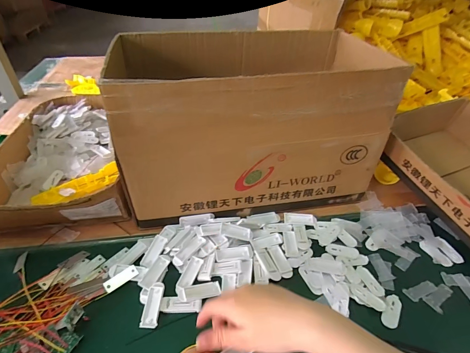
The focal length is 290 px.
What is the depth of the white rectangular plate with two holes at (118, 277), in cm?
40.6
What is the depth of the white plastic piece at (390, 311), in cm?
38.6
